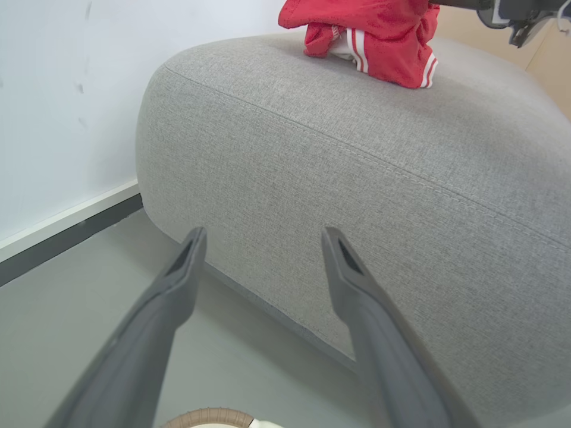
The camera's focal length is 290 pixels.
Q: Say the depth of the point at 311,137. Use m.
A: 0.26 m from the camera.
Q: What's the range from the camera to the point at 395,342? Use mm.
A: 70 mm from the camera.
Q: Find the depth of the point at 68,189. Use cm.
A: I'd say 42 cm.
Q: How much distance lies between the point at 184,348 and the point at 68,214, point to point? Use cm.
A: Around 28 cm.
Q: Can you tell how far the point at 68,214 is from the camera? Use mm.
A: I'd say 425 mm.
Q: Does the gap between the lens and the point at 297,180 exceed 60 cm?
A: No.
